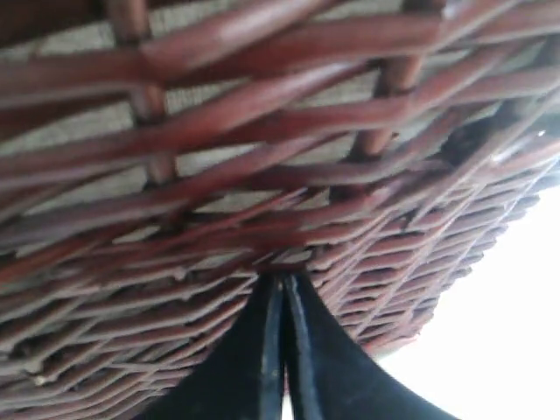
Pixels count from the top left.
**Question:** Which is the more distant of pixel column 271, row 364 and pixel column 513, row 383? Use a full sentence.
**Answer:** Of pixel column 271, row 364 and pixel column 513, row 383, the more remote from the camera is pixel column 513, row 383.

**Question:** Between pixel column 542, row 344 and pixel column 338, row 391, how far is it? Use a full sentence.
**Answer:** A string stretched from pixel column 338, row 391 to pixel column 542, row 344 would measure 30.6cm.

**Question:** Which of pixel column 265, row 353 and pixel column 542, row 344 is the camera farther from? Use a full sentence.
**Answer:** Seen from the camera, of pixel column 265, row 353 and pixel column 542, row 344 the further one is pixel column 542, row 344.

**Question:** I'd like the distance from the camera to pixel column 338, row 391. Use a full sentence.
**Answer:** Pixel column 338, row 391 has a depth from the camera of 6.5cm.

